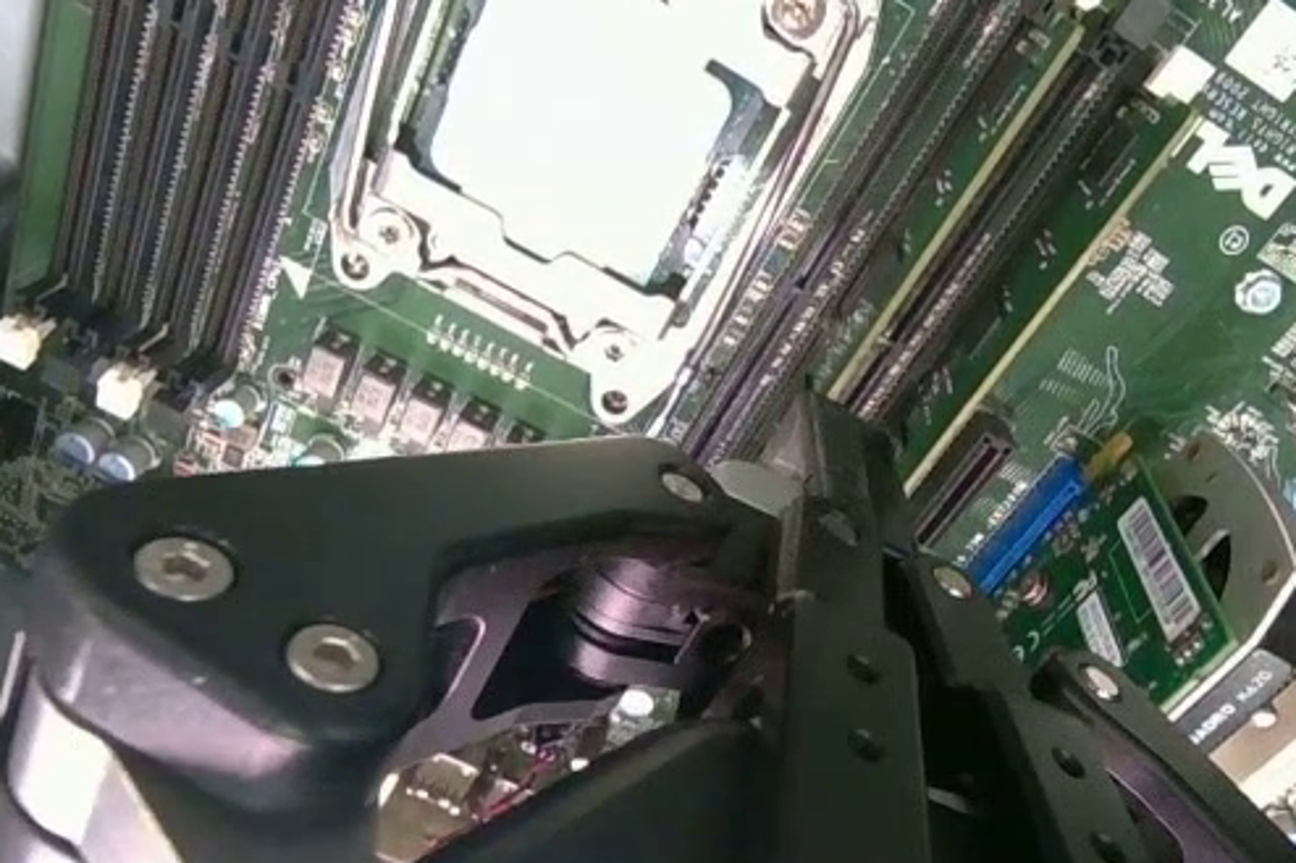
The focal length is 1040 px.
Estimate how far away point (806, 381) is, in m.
0.19
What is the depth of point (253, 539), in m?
0.08
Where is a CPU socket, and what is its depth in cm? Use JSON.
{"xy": [609, 80], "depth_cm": 17.2}
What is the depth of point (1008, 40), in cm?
16.9
